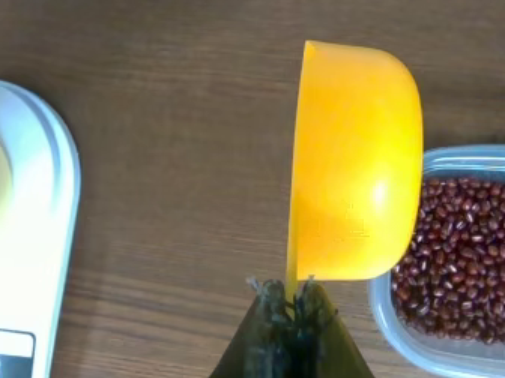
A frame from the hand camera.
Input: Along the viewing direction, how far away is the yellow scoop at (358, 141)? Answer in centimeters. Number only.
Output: 10.2
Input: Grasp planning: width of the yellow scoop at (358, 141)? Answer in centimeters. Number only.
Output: 2.8
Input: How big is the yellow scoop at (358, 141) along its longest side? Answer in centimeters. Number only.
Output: 5.2
